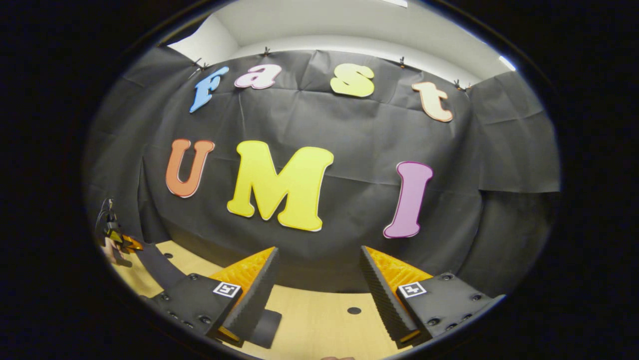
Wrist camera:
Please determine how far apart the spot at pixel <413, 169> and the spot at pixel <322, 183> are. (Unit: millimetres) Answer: 365
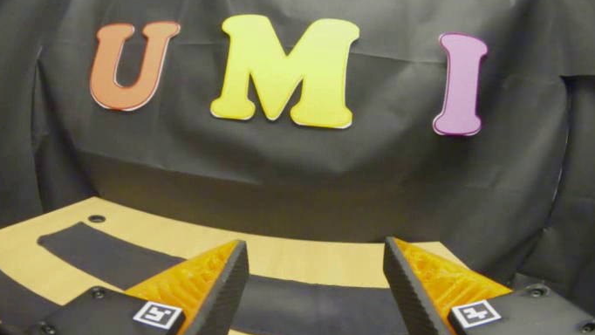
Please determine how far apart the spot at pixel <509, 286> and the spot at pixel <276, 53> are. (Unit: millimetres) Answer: 1254
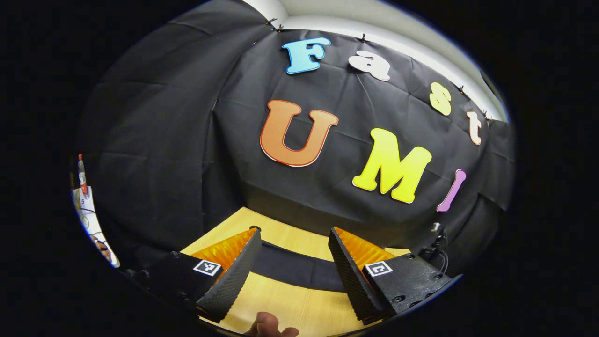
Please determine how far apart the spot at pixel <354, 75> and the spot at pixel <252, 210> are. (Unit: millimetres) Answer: 953
